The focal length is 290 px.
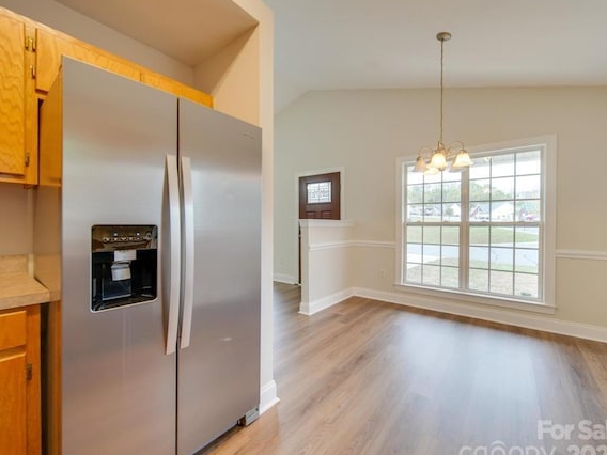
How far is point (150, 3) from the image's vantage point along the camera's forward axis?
165 cm

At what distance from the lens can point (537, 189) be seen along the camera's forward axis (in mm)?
3386

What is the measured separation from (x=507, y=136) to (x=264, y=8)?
3164 mm

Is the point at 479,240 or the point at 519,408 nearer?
the point at 519,408

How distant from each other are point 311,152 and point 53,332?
484cm

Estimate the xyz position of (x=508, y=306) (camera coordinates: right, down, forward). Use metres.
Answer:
(2.47, 0.95, 3.52)

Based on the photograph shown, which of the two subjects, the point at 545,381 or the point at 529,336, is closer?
the point at 545,381

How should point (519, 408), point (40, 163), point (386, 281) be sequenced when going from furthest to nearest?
1. point (386, 281)
2. point (519, 408)
3. point (40, 163)

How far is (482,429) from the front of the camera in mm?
1742

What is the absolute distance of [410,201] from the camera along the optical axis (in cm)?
433

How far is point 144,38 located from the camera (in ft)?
6.46

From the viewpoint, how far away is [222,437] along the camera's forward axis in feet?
5.50

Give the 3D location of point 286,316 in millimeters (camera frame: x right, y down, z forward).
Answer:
(-213, 1152, 3786)

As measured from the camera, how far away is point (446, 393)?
83.2 inches

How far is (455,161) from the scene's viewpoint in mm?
2546

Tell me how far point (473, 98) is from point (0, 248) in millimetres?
4655

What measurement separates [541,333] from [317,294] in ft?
8.47

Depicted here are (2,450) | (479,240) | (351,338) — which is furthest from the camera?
(479,240)

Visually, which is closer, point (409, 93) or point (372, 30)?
point (372, 30)

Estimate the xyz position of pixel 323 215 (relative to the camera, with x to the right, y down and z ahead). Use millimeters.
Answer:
(368, -229, 5414)

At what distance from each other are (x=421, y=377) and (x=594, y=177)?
9.15ft

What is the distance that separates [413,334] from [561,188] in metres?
2.29

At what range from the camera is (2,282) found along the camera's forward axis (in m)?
1.34
